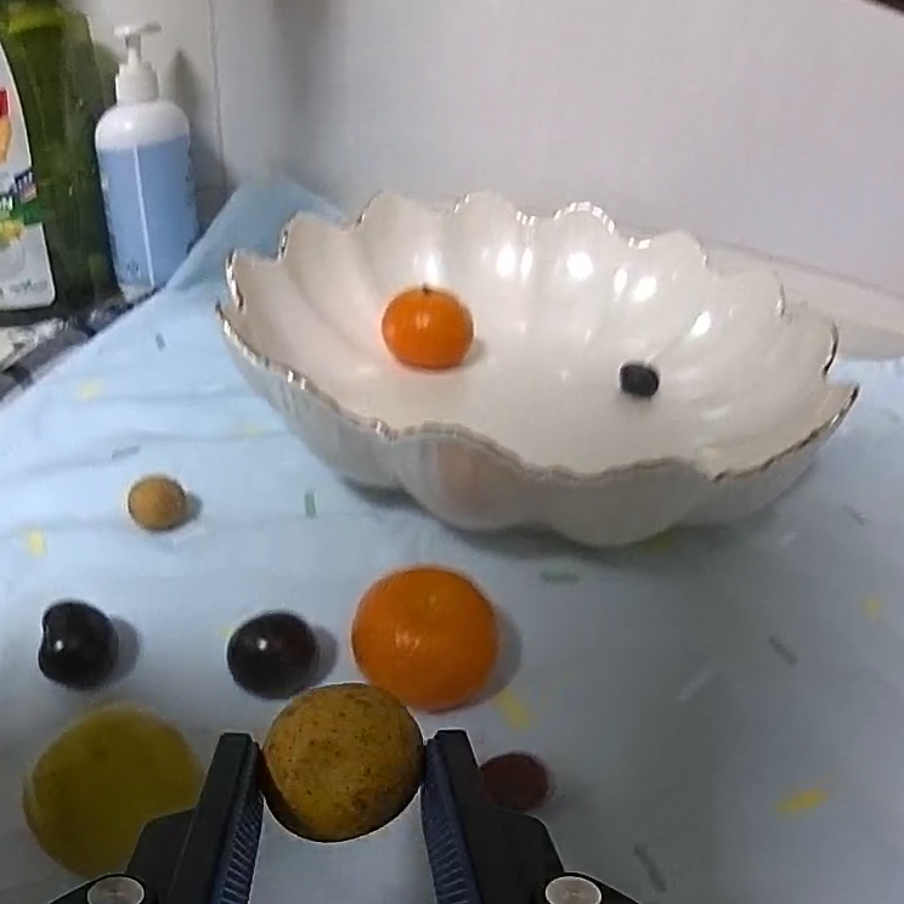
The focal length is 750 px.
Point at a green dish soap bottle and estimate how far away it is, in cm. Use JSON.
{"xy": [10, 79], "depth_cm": 33.9}
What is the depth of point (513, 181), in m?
0.419
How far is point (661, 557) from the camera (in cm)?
27.5
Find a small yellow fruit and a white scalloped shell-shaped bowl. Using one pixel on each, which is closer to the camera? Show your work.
Small yellow fruit: pixel (340, 753), depth ~ 10.9 cm
White scalloped shell-shaped bowl: pixel (529, 435), depth ~ 33.2 cm
Comparison: 10.9 < 33.2
Closer to the camera: small yellow fruit
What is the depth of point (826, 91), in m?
0.311
